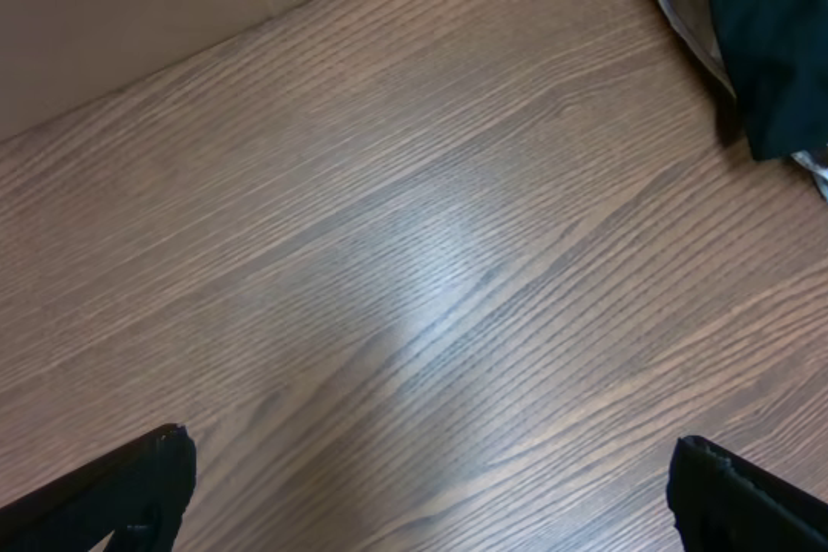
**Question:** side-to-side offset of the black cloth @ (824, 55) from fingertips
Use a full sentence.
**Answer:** The lateral offset of the black cloth @ (824, 55) from the gripper fingertips is 10.2 inches to the right.

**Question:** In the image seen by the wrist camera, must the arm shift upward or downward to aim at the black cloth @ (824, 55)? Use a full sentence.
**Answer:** To be aimed dead at the black cloth @ (824, 55), I should move in my camera view up.

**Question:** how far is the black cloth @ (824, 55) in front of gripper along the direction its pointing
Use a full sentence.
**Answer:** In the pointing direction, the distance still to close between the jaws and the black cloth @ (824, 55) is 11.4 inches.

